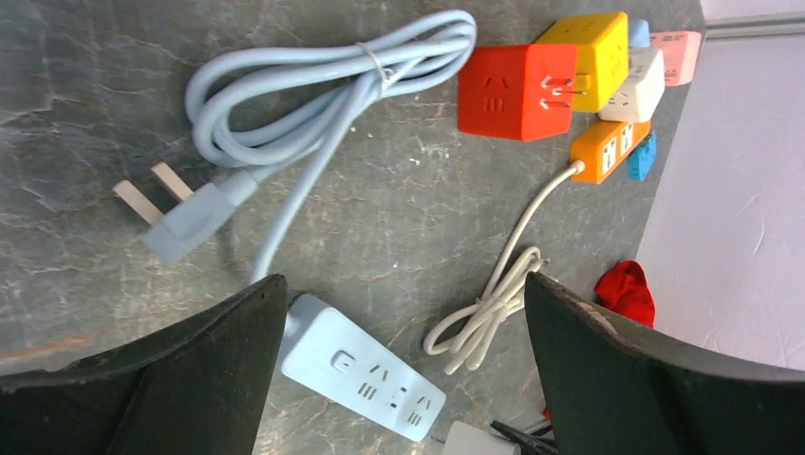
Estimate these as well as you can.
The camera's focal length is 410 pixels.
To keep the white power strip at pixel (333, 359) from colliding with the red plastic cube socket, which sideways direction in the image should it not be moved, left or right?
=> Right
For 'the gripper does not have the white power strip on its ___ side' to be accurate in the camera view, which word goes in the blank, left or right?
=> Right
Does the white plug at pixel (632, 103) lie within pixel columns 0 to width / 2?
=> No
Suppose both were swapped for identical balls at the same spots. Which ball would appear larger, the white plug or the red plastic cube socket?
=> The red plastic cube socket
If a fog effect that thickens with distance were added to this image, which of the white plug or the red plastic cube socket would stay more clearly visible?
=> The red plastic cube socket
